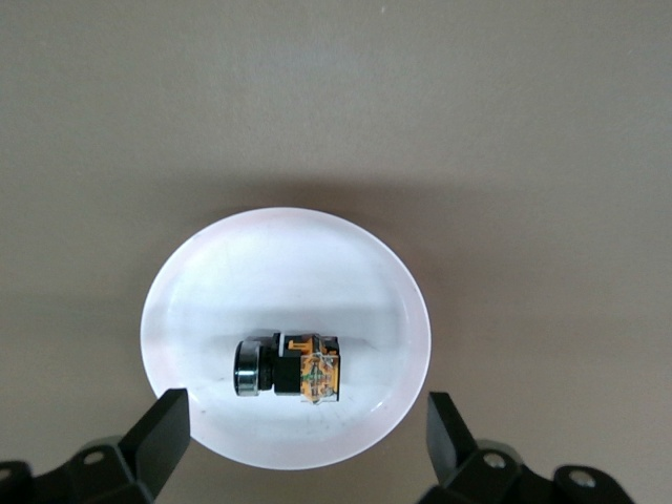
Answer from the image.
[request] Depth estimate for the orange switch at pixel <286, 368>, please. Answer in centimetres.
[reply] 25.1
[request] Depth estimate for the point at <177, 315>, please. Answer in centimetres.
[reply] 26.5
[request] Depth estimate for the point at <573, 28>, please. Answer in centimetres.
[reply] 23.3
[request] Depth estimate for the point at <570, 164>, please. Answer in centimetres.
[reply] 25.3
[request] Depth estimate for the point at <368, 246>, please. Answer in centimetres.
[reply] 25.0
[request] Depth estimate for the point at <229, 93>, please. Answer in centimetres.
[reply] 23.7
